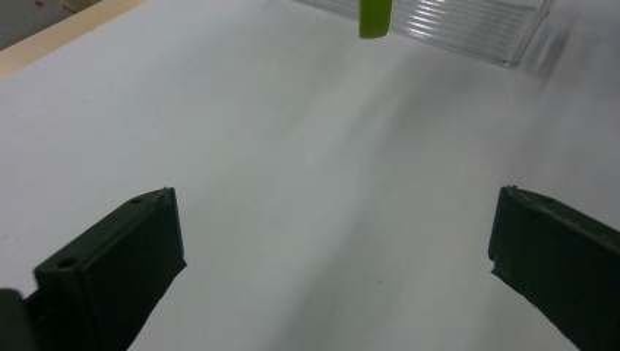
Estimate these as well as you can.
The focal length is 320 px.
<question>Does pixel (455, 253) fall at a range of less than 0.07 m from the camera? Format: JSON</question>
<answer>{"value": false}</answer>
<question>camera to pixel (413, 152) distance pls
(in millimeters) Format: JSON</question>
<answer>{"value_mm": 216}</answer>
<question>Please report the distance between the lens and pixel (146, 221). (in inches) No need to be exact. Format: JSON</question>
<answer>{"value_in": 3}</answer>
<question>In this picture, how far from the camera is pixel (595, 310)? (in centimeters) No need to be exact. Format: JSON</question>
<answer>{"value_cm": 6}</answer>
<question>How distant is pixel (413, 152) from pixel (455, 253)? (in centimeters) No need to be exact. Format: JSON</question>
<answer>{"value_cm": 7}</answer>
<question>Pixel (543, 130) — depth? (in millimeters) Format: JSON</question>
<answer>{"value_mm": 220}</answer>
